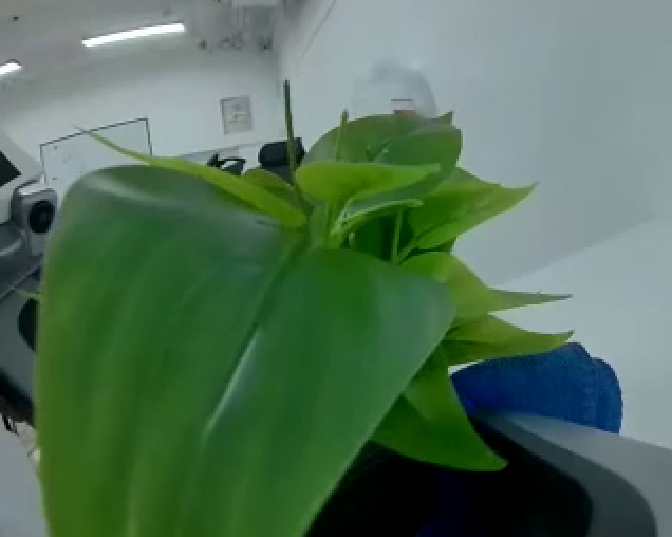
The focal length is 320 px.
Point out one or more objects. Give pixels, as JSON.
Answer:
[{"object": "blue cloth", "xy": [531, 387]}]

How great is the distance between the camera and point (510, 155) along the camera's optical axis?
2.793 feet

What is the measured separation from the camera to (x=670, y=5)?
267 millimetres

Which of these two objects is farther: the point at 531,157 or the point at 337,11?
the point at 337,11

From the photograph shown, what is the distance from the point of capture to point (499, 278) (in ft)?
3.468

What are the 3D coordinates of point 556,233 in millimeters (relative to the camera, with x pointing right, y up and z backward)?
(608, 96, -747)

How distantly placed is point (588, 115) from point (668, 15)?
29.9 centimetres

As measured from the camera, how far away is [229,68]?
4967 millimetres

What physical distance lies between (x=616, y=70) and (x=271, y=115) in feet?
18.726

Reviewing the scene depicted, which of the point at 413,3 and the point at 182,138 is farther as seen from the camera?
the point at 182,138

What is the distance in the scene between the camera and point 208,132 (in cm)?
516.9

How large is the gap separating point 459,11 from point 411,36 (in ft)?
1.219

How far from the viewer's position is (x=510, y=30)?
698mm

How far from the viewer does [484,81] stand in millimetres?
865

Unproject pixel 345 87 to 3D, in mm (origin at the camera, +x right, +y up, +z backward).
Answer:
(-1, 1282, -2167)

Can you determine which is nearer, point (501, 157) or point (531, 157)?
point (531, 157)

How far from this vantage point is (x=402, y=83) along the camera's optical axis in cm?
118.3

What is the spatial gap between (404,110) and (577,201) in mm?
800
